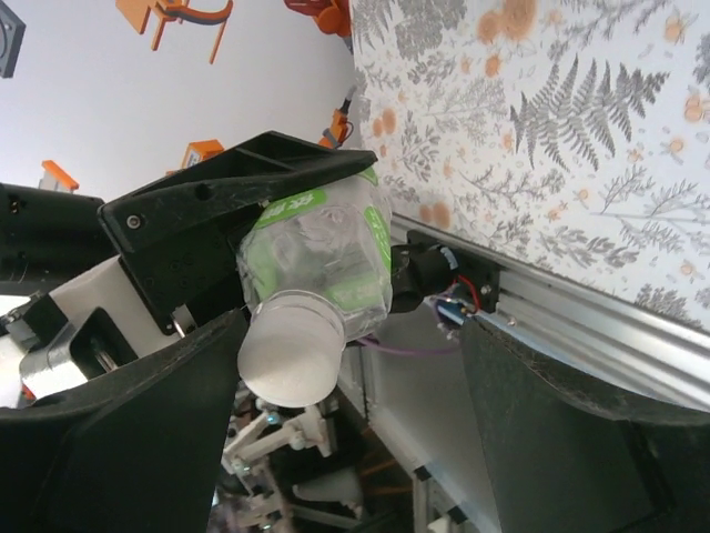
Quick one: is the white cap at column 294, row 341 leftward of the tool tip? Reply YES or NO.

YES

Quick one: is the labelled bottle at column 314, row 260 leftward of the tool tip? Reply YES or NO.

YES

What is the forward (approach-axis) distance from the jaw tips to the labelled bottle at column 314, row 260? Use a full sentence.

The forward distance from the fingertips along the gripper's pointing direction to the labelled bottle at column 314, row 260 is 0.028 meters.

